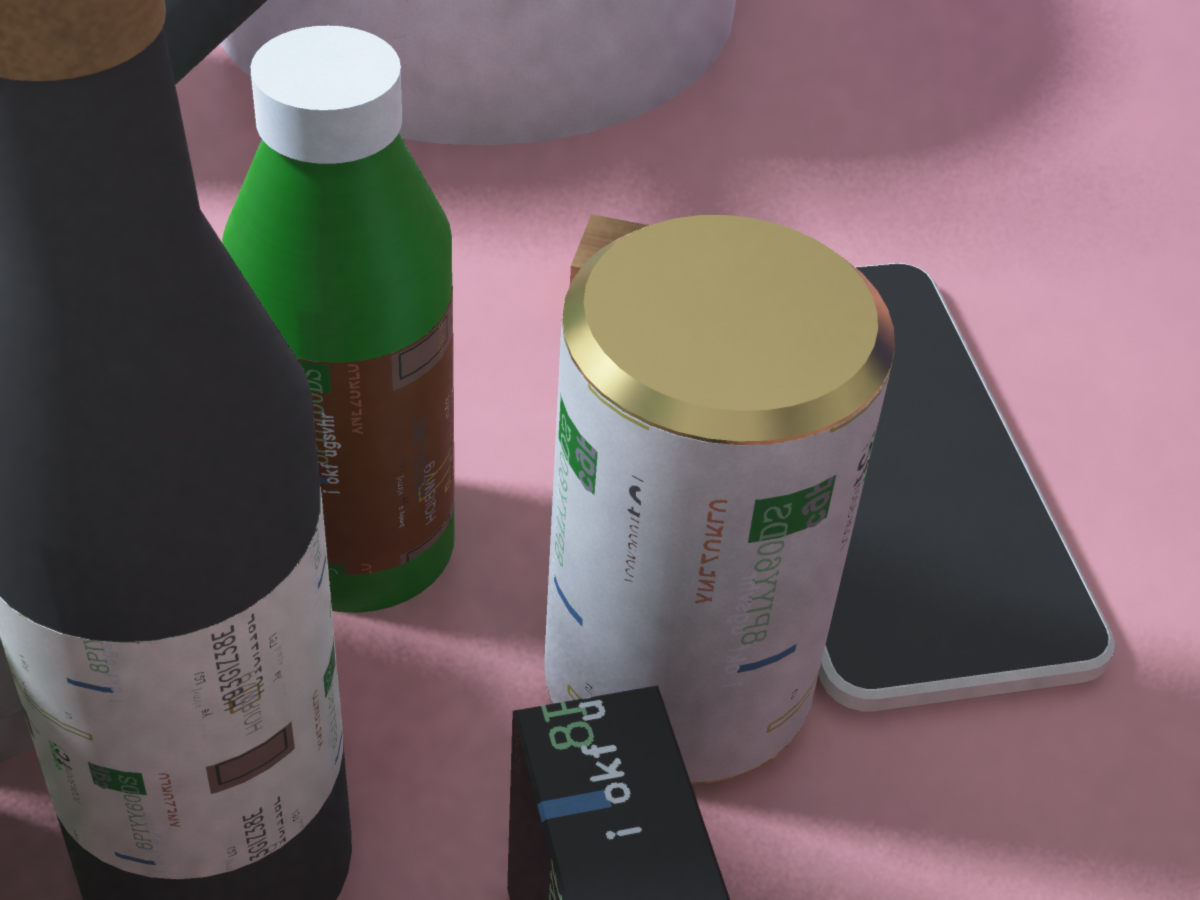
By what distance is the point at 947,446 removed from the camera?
481 mm

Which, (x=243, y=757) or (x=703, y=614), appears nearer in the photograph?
(x=243, y=757)

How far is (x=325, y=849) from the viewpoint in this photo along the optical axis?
0.36 metres

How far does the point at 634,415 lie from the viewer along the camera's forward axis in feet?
1.07

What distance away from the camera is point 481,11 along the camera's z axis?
0.54 metres

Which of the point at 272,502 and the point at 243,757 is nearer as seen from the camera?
the point at 272,502

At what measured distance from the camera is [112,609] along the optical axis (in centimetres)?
28.1

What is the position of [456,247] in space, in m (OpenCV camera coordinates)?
(-0.045, -0.063, 0.541)

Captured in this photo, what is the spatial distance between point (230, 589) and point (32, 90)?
9.3 centimetres

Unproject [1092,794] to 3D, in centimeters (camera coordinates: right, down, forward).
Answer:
(11.7, 8.2, 41.4)

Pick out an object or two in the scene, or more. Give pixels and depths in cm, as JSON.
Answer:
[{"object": "can", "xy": [710, 475], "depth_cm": 33.0}]

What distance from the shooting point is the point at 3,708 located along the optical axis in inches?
15.44

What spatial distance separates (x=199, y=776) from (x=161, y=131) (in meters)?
0.13

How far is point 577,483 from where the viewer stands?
1.164ft

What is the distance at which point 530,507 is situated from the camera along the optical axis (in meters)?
0.47

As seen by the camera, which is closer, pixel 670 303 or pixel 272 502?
pixel 272 502

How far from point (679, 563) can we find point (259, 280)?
0.352ft

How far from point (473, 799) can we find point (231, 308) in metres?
0.17
